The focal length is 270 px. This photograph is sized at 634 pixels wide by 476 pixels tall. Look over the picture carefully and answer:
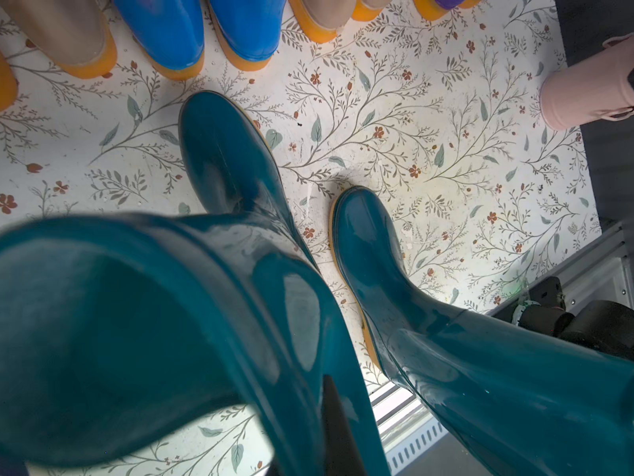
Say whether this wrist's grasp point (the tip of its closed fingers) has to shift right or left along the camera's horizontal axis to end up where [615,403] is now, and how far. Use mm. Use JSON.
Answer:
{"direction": "right", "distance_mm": 136}

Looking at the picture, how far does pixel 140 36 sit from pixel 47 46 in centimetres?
6.8

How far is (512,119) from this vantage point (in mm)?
443

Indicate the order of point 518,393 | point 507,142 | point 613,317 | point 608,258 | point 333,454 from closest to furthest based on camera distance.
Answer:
point 333,454 → point 518,393 → point 613,317 → point 507,142 → point 608,258

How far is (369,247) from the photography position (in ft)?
1.010

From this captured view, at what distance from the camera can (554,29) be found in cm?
46.5

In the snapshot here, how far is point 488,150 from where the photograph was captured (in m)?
0.429

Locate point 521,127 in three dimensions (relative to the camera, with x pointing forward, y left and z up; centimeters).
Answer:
(45.0, -34.3, 17.3)

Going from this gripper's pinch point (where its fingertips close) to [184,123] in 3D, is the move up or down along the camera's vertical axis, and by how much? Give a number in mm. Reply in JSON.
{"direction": "up", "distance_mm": 151}

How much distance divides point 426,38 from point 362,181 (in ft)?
0.722

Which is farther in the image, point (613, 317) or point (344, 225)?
point (613, 317)

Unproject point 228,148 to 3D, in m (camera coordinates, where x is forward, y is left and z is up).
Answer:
(0.240, 0.080, 0.075)

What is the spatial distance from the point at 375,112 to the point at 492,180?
22.9 centimetres

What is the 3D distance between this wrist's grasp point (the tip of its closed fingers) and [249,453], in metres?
0.315

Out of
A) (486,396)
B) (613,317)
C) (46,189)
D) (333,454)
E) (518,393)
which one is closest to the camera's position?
(333,454)

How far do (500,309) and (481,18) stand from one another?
434 millimetres

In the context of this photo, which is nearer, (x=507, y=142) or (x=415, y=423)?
(x=415, y=423)

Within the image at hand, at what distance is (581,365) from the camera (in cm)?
14.1

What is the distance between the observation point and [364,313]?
1.096 feet

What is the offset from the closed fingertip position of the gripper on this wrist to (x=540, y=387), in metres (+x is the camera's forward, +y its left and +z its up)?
(0.054, -0.125, -0.027)

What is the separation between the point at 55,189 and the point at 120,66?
0.133 m

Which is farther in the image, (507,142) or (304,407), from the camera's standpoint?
(507,142)

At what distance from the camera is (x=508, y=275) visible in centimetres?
45.4

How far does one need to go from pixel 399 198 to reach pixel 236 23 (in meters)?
0.270

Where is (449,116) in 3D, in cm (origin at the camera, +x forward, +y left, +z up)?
(40.3, -19.9, 17.1)

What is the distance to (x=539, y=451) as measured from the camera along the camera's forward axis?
157mm

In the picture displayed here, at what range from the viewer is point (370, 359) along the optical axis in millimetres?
376
